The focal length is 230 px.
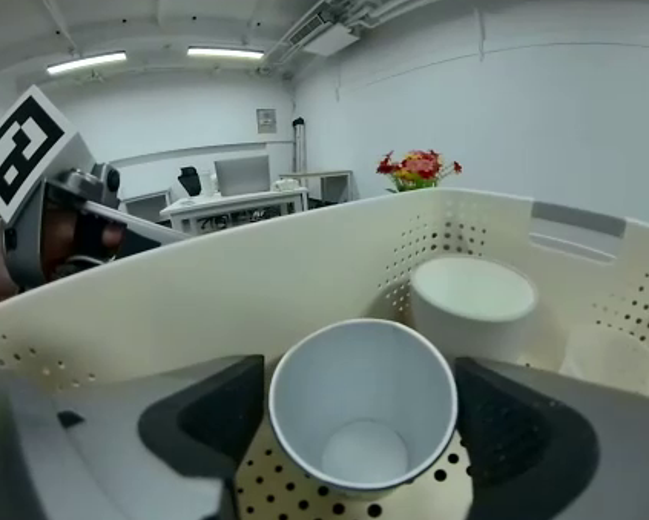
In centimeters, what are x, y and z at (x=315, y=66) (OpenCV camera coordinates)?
(-28.7, -383.3, 375.4)

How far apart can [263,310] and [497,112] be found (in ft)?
9.186

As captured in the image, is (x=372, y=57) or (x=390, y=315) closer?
(x=390, y=315)

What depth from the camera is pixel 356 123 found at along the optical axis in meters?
3.362

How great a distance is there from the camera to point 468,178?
220.0 centimetres

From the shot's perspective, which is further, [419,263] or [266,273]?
[419,263]

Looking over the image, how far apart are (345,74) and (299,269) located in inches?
172.69

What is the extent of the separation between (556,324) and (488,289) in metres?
0.101

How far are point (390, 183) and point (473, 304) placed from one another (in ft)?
11.187

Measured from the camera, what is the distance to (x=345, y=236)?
0.146m

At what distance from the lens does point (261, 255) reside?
11.9 centimetres

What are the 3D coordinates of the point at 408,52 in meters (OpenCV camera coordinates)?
(1.022, -2.692, 2.205)

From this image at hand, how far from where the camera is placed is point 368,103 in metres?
3.024

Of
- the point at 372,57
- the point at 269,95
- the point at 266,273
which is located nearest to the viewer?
the point at 266,273

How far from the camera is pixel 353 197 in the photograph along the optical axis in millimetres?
3956

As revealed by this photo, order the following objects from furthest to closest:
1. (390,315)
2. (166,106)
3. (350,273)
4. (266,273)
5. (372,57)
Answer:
1. (166,106)
2. (372,57)
3. (390,315)
4. (350,273)
5. (266,273)

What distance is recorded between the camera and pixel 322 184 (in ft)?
14.778

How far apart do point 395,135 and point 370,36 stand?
1.705 meters

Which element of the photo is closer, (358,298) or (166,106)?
(358,298)

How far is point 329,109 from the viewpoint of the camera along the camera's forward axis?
381.3 centimetres

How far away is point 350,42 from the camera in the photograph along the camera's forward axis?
8.780ft

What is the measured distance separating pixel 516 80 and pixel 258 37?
399.4 centimetres

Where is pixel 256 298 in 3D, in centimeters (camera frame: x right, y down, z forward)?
(-3.6, 2.1, 12.2)
